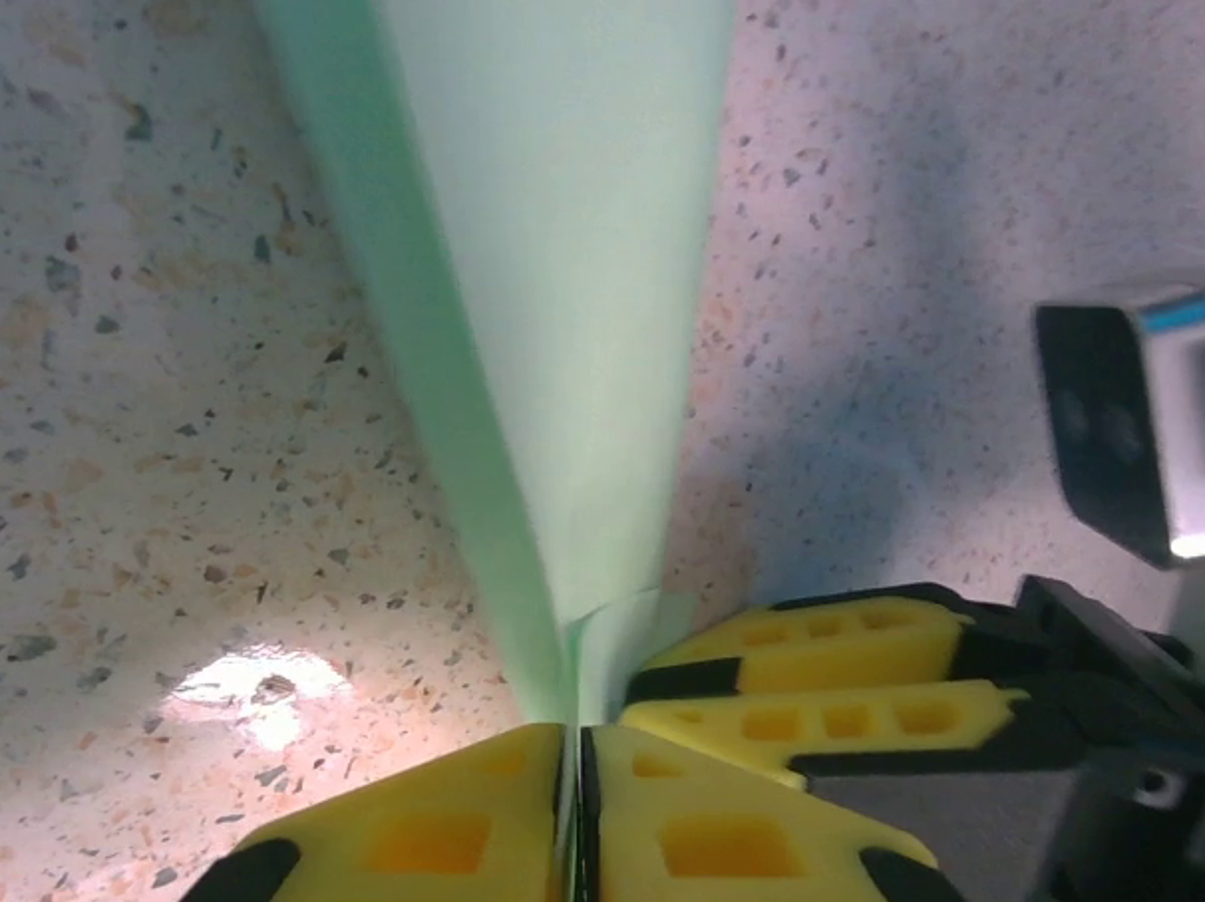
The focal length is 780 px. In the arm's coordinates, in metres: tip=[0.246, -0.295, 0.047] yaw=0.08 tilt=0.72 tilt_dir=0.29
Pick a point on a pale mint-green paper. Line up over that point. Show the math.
Pale mint-green paper: at (514, 150)
Going straight down, the gripper lands at: (424, 635)
Error right in the picture ≈ 0.014 m
Error up in the picture ≈ 0.069 m
Picture right, in the arm's axes = (cos(yaw), sin(yaw)) = (cos(0.08), sin(0.08)) = (0.997, 0.080)
Picture up, in the arm's axes = (-sin(yaw), cos(yaw)) = (-0.080, 0.997)
Move = error right · picture right + error up · picture up = 0.014 · (0.997, 0.080) + 0.069 · (-0.080, 0.997) = (0.008, 0.070) m
New position = tip + move = (0.246, -0.295) + (0.008, 0.070) = (0.254, -0.225) m
Length of the move = √(0.008² + 0.070²) = 0.070 m
Lined up already (within 0.02 m)? 0.070 ≥ 0.02, so no
